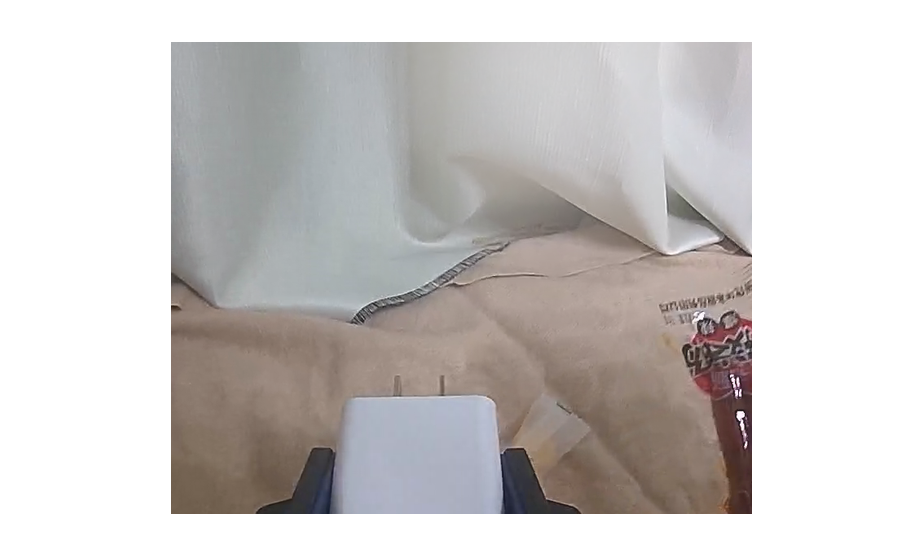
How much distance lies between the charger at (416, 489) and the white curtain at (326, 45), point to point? 243mm or so.
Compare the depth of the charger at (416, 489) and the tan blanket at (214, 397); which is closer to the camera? That's the charger.
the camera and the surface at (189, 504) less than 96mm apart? no
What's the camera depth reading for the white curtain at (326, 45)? Roughly 253mm from the viewpoint.
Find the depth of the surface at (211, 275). Approximately 272mm.
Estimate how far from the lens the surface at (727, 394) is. Approximately 136mm.
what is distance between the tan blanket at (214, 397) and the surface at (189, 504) Looks like 63mm.
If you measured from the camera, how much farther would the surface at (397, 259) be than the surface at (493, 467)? The gap is 233mm.
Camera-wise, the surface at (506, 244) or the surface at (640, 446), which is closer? The surface at (640, 446), by the look of it.
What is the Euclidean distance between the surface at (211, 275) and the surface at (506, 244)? It comes to 199mm.
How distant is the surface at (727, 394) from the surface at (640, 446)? About 107mm.
